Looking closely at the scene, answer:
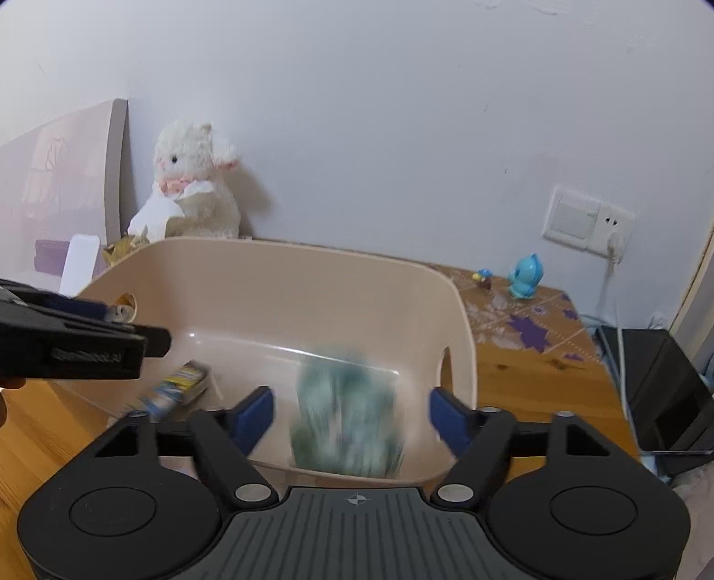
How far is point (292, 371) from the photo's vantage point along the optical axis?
12.75 inches

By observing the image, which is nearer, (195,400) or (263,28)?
(195,400)

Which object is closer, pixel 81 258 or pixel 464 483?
pixel 464 483

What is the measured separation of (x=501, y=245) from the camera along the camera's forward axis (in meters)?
0.525

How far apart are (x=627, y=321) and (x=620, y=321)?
0.021 metres

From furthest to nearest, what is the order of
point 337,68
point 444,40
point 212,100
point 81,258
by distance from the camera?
1. point 212,100
2. point 337,68
3. point 444,40
4. point 81,258

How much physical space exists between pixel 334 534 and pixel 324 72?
0.542 metres

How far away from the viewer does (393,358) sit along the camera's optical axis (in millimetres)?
327

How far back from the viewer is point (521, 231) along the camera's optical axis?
1.660 feet

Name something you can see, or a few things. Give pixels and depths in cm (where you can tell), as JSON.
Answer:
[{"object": "beige plastic basket", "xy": [313, 266], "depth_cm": 30.4}, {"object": "blue figurine", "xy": [524, 276], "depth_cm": 47.5}, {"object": "white plush lamb", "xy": [193, 184], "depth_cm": 44.8}, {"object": "green-grey cloth scrunchie", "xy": [344, 414]}, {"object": "small cartoon-printed box", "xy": [177, 390], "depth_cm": 24.7}]

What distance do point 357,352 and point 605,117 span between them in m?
0.511

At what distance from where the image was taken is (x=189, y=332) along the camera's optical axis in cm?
35.0

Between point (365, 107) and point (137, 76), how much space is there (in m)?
0.459

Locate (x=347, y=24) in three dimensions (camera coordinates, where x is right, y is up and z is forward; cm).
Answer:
(-1.4, 39.4, 39.5)

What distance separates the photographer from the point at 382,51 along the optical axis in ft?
1.346

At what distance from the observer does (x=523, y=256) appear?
0.526 meters

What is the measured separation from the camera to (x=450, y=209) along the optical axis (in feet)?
1.690

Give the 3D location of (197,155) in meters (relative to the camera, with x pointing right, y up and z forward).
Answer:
(-0.233, 0.202, 0.440)
